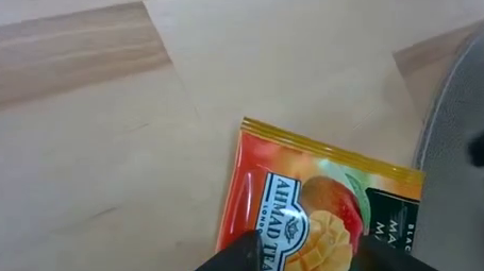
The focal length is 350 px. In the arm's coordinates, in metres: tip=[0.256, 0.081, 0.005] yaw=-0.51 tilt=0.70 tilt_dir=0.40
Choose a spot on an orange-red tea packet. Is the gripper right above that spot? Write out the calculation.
Orange-red tea packet: pixel (319, 243)
Where the gripper would land: (309, 248)
Error right in the image ≈ 0.004 m
Error up in the image ≈ 0.001 m
Image right, in the arm's axes = (cos(yaw), sin(yaw)) = (cos(-0.51), sin(-0.51)) = (0.873, -0.488)
Image up, in the arm's axes = (-sin(yaw), cos(yaw)) = (0.488, 0.873)
Move = error right × image right + error up × image up = 0.004 × (0.873, -0.488) + 0.001 × (0.488, 0.873) = (0.004, -0.001) m
Goal = tip + move = (0.256, 0.081) + (0.004, -0.001) = (0.260, 0.080) m
Distance to move = √(0.004² + (-0.001)²) = 0.004 m
Lined up (within 0.02 m)? 0.004 < 0.02, so yes
